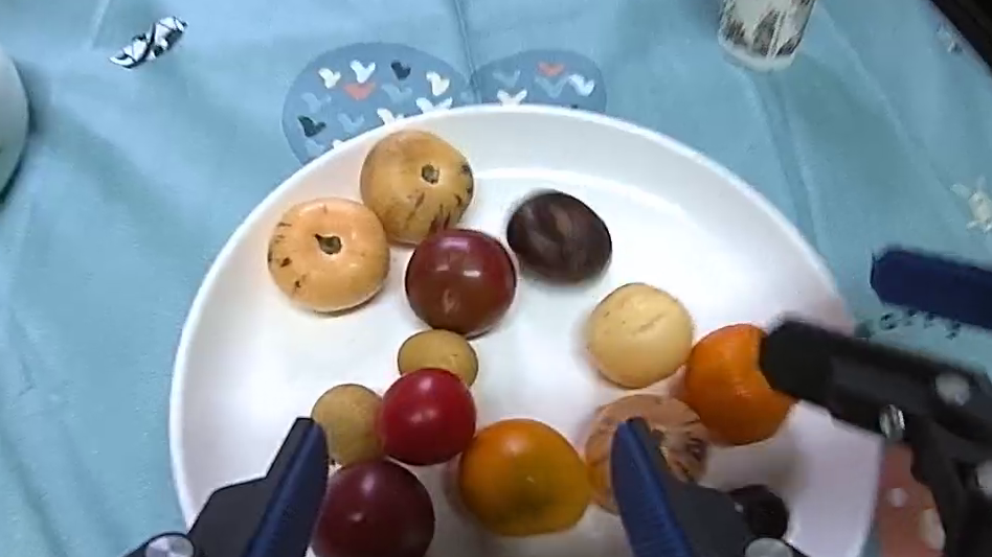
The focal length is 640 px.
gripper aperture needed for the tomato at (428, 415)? Best guess: 2.9 cm.
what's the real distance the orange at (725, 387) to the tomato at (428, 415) About 10.1 cm, straight-line.
